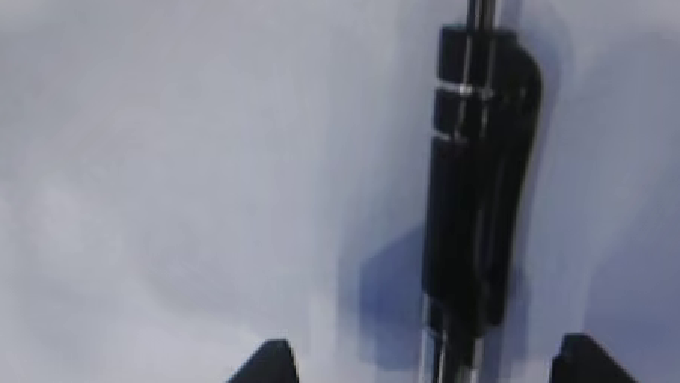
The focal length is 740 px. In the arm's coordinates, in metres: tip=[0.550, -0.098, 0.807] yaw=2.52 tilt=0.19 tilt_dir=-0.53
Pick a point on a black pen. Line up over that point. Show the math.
Black pen: at (490, 82)
Where the gripper would land: (420, 351)
Gap right in the picture ≈ 0.010 m
Gap up in the picture ≈ 0.045 m
Picture right, in the arm's axes = (cos(yaw), sin(yaw)) = (cos(2.52), sin(2.52)) = (-0.813, 0.582)
Picture up, in the arm's axes = (-sin(yaw), cos(yaw)) = (-0.582, -0.813)
Move = gap right × picture right + gap up × picture up = 0.010 × (-0.813, 0.582) + 0.045 × (-0.582, -0.813) = (-0.034, -0.031) m
Goal = tip + move = (0.550, -0.098) + (-0.034, -0.031) = (0.516, -0.129) m
Distance to move = √((-0.034)² + (-0.031)²) = 0.046 m
Already lined up (within 0.02 m)? 0.046 ≥ 0.02, so no
